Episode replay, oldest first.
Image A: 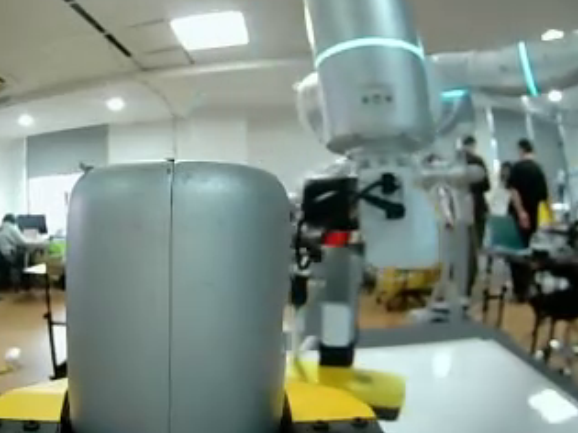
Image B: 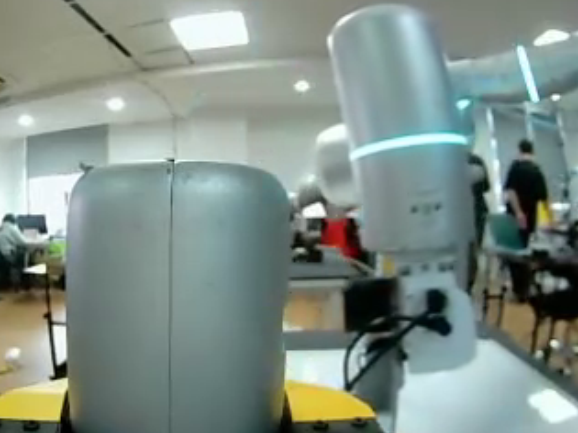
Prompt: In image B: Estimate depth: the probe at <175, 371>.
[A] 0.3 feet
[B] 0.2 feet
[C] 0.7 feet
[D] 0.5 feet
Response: [B] 0.2 feet

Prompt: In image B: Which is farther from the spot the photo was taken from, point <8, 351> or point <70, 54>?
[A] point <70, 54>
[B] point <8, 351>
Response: [A] point <70, 54>

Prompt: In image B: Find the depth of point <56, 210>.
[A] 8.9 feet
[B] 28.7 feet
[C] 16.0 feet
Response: [C] 16.0 feet

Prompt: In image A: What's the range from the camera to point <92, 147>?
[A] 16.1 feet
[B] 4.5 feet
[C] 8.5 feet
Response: [A] 16.1 feet

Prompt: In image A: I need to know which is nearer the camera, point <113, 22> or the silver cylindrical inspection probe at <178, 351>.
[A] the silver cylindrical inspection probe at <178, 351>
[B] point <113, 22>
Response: [A] the silver cylindrical inspection probe at <178, 351>

